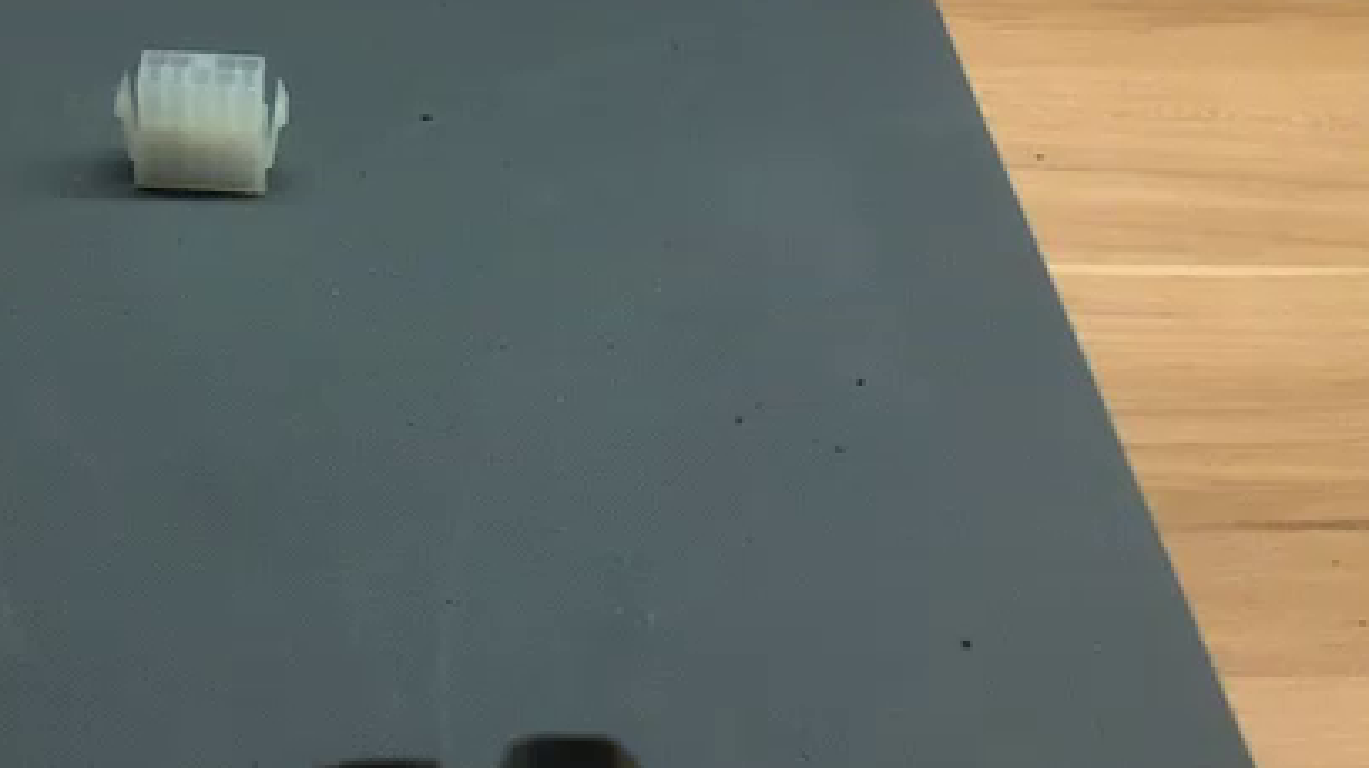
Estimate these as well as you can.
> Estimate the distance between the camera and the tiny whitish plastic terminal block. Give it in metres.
0.367 m.
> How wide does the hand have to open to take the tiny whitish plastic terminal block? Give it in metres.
0.030 m.
